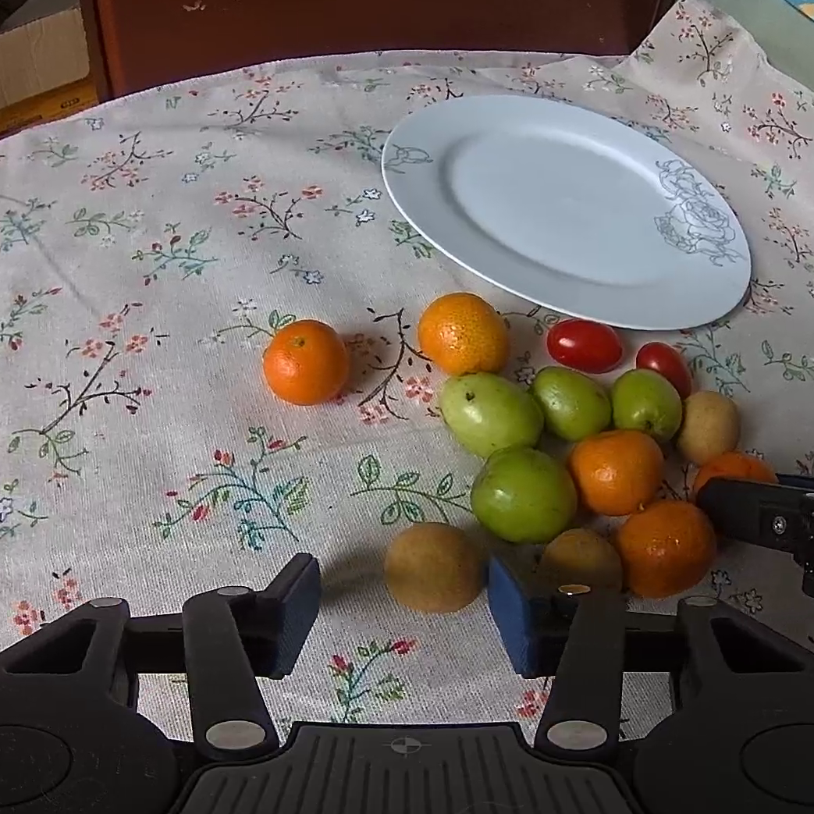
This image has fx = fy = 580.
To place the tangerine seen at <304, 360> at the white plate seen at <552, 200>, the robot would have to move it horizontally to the right in the image.
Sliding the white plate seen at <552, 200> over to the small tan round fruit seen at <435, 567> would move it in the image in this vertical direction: down.
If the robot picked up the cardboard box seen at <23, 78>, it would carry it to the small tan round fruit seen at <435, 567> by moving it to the right in the frame.
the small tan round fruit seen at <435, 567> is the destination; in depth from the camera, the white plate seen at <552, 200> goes closer
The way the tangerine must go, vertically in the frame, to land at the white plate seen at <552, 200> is up.
